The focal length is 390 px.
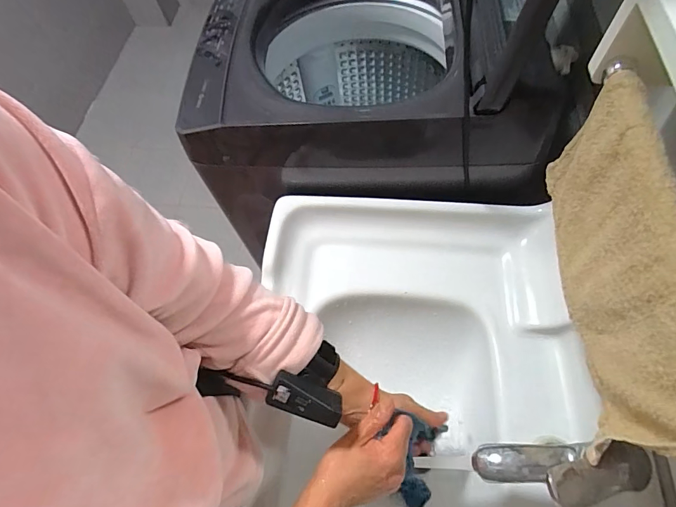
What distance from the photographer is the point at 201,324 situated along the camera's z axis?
358 mm

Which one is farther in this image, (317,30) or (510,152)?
(317,30)

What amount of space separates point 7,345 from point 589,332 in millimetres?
446

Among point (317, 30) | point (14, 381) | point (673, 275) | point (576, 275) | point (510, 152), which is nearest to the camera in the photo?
point (14, 381)

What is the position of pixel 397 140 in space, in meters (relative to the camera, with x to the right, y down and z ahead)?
(0.108, -0.202, 0.690)

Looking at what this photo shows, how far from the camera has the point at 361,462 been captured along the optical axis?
393 mm

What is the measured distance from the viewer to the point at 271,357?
0.38 metres

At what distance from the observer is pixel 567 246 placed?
41.7 centimetres

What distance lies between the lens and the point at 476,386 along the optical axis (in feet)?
2.02

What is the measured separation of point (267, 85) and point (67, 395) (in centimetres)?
52.5

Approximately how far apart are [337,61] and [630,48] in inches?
30.79

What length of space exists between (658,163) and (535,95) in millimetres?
240

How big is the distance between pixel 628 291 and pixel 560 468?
0.16m

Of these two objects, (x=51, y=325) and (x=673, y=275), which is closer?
(x=51, y=325)

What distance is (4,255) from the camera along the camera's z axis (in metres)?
0.21

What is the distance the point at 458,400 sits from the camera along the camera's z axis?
2.065ft

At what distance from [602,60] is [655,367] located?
0.28 m

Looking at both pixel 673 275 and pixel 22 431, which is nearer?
pixel 22 431

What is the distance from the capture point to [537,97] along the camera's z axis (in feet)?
1.62

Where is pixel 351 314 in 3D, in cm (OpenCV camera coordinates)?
(2.3, 9.6, 62.7)

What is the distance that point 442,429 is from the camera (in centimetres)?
50.2

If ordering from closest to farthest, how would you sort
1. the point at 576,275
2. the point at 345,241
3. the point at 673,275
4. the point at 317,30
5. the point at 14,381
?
the point at 14,381
the point at 673,275
the point at 576,275
the point at 345,241
the point at 317,30

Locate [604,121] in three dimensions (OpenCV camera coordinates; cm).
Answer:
(24.6, -12.2, 34.7)
